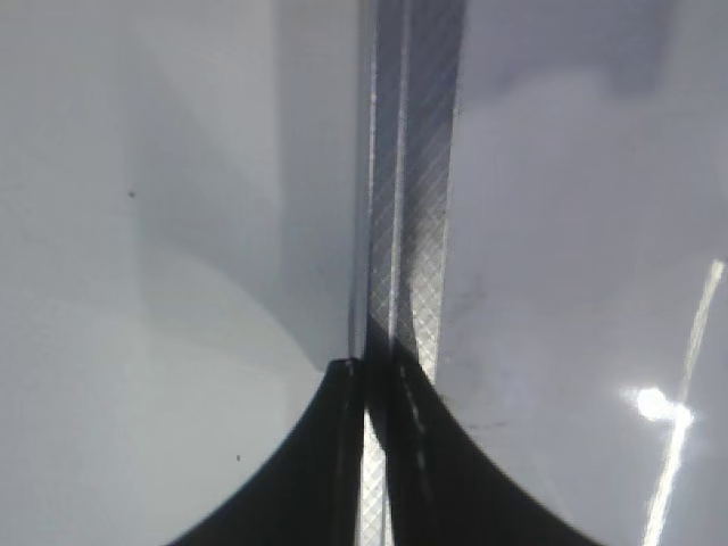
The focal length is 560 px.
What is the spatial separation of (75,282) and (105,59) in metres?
0.043

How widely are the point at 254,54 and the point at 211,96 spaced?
1.1cm

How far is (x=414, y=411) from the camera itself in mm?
93

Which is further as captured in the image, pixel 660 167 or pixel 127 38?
pixel 660 167

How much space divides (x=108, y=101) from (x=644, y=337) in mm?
132

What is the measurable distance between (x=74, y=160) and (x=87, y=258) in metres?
0.019

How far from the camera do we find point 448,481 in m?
0.074

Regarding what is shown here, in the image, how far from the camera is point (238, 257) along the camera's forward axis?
0.370 feet

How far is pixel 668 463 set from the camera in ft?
0.506

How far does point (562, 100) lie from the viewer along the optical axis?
0.374ft

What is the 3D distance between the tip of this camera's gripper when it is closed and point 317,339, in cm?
1.8

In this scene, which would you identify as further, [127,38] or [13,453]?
[13,453]

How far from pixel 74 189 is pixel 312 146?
45 millimetres

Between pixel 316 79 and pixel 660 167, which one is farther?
pixel 660 167

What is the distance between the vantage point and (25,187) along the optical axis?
10.3 cm

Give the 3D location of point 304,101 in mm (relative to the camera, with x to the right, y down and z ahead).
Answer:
(-11, -28, 103)

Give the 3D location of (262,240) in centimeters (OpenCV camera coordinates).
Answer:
(-2.0, -0.3, 11.2)

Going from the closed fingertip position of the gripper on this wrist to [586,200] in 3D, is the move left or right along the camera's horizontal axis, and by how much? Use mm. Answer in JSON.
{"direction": "right", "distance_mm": 47}

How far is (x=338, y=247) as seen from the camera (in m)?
0.117

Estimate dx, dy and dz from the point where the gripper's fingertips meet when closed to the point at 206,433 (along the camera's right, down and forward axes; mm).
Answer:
(-38, 9, 7)

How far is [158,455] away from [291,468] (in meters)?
0.065

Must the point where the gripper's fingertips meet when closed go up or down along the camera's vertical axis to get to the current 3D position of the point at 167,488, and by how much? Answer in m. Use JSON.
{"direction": "down", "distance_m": 0.023}

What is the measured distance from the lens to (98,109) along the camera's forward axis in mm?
100

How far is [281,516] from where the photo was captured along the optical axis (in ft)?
0.216

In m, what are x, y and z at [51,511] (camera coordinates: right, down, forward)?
(-0.072, 0.060, 0.130)
